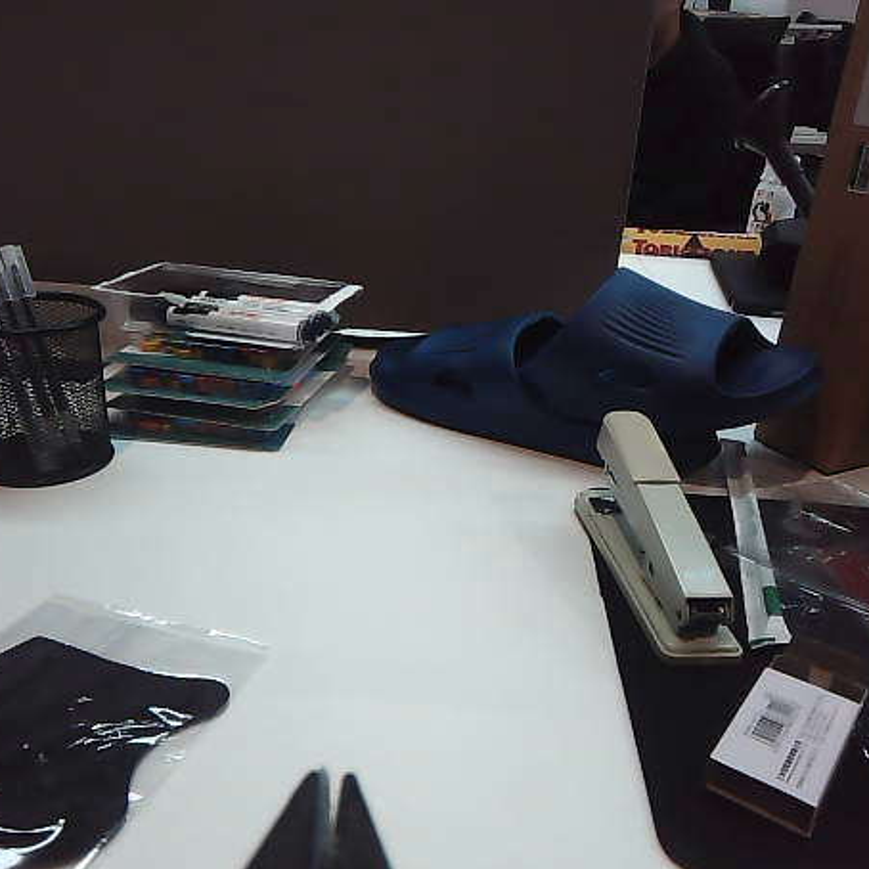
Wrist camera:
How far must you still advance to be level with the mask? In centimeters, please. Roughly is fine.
Around 15 cm.
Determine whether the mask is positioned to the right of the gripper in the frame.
Nope.
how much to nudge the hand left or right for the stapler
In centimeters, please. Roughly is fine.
Right: 12 cm.
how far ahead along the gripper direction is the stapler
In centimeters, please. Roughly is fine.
Around 27 cm.
